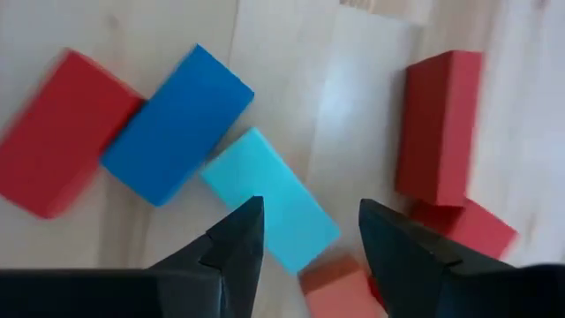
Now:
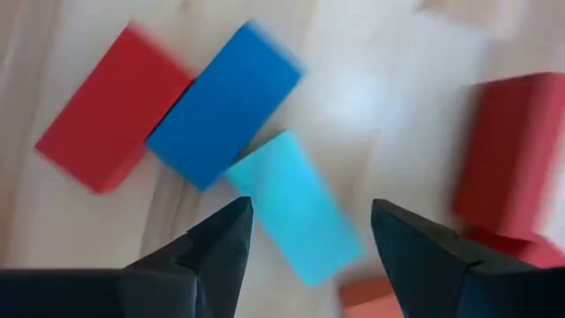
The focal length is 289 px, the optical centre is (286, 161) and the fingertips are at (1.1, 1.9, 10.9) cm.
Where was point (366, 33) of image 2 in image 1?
[294, 31]
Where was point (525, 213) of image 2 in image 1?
[455, 182]
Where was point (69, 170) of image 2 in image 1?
[10, 199]
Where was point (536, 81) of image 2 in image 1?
[449, 59]
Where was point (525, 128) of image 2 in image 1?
[446, 103]
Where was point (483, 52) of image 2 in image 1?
[406, 37]
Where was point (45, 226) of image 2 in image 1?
out of view
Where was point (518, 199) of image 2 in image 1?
[448, 170]
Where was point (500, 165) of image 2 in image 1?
[431, 140]
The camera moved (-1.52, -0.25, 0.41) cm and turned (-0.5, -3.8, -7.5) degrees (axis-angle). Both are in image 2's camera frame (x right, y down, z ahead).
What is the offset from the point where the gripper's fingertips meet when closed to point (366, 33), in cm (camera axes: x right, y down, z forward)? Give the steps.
In image 1: (294, 31)
Lens distortion: small
With the camera's turn undone = (294, 31) rotated by (0.5, 3.8, 7.5) degrees = (331, 31)
Disparity in x = 331 − 366 = -35 px
Pixels from centre = 331 − 286 = 45 px
Depth = (focal length × move right − pixels from centre × move ahead) ÷ disparity = (289 × (-1.52) − 45 × 0.41) ÷ (-35) = (-439.28 − 18.45) ÷ (-35) = -457.73 ÷ (-35) = 13.1 cm
Right of the camera = (x − centre x) × depth ÷ focal length = (366 − 286) × 13.1 ÷ 289 = 3.6 cm
Down from the camera = (y − centre y) × depth ÷ focal length = (33 − 161) × 13.1 ÷ 289 = -5.8 cm
Offset = (right, down, depth) − fingertips = (3.6, -5.8, 13.1) − (1.1, 1.9, 10.9) = (2.5, -7.7, 2.2) cm
Would closing now pinch that exact spot? no
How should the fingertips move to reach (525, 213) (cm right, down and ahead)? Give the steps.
In image 1: (455, 182)
Lens distortion: small
With the camera's turn undone = (455, 182) rotated by (0.5, 3.8, 7.5) degrees = (477, 204)
Disparity in x = 477 − 525 = -48 px
Pixels from centre = 477 − 286 = 191 px
Depth = (focal length × move right − pixels from centre × move ahead) ÷ disparity = (289 × (-1.52) − 191 × 0.41) ÷ (-48) = (-439.28 − 78.31) ÷ (-48) = -517.59 ÷ (-48) = 10.8 cm
Right of the camera ≈ 9.1 cm
Down from the camera ≈ 2.0 cm
Offset = (right, down, depth) − fingertips = (9.1, 2.0, 10.8) − (1.1, 1.9, 10.9) = (8.0, 0.1, -0.1) cm
Would closing now pinch that exact spot? no
